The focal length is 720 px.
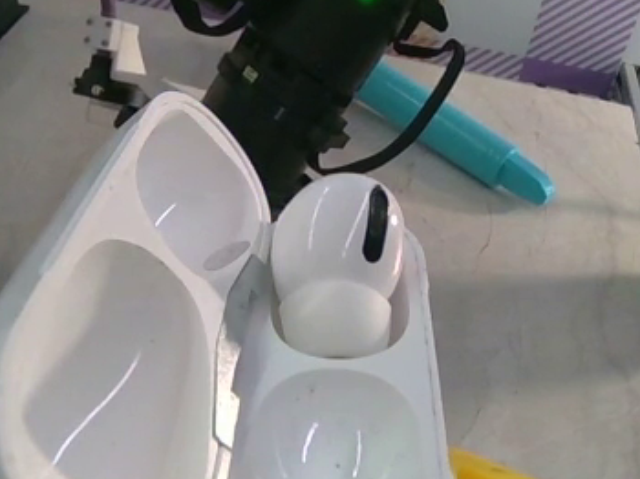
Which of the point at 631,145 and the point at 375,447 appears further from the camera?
the point at 631,145

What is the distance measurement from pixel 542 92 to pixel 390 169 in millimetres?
197

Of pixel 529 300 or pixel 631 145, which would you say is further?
pixel 631 145

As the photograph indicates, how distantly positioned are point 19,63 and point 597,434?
1.603 ft

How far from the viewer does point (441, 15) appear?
0.274 m

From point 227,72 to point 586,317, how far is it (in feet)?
0.828

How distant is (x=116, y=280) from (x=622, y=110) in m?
0.621

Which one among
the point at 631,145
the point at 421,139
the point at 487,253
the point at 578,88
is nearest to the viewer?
the point at 487,253

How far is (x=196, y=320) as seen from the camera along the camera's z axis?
0.066m

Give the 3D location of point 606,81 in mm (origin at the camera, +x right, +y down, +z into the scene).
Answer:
(279, -154, 694)

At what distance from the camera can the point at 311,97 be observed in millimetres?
291

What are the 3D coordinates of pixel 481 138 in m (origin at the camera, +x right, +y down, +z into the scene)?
(0.112, -0.070, 0.496)

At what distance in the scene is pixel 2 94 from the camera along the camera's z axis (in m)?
0.526

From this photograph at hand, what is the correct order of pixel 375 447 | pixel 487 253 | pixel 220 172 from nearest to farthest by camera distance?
pixel 375 447
pixel 220 172
pixel 487 253

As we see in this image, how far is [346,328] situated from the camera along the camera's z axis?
7.4 cm

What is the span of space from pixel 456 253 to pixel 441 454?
389mm

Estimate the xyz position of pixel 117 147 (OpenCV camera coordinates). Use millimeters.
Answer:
(-20, -9, 72)

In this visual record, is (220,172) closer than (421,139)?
Yes

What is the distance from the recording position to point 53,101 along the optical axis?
0.527 meters

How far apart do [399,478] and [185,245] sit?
0.032 m

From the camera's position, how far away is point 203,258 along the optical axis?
0.256 ft

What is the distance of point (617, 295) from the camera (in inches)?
17.01

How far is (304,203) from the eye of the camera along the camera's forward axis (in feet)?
0.263
